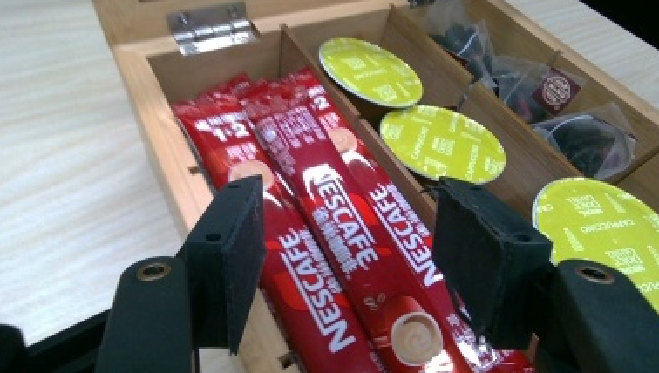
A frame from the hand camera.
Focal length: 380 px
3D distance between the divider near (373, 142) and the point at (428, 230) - 1.6 inches
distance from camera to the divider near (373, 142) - 6.0 inches
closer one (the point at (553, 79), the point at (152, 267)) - the point at (152, 267)
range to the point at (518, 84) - 8.1 inches
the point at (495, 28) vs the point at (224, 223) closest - the point at (224, 223)
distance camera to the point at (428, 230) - 5.4 inches
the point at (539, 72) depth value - 8.2 inches
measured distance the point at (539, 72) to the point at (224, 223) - 7.9 inches
